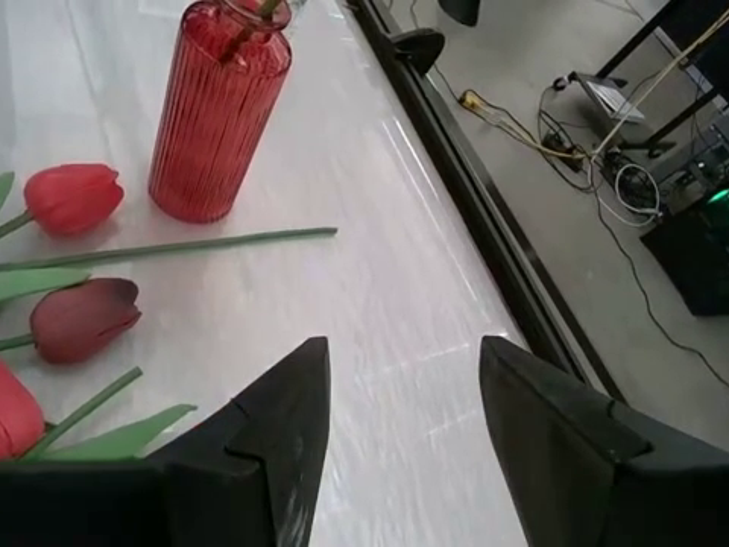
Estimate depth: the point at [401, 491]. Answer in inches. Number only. 10.7
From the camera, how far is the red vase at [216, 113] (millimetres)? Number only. 232
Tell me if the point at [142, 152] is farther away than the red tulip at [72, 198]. yes
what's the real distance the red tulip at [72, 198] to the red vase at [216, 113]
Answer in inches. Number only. 3.4
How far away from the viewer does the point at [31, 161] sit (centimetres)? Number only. 27.2
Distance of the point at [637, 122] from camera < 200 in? yes
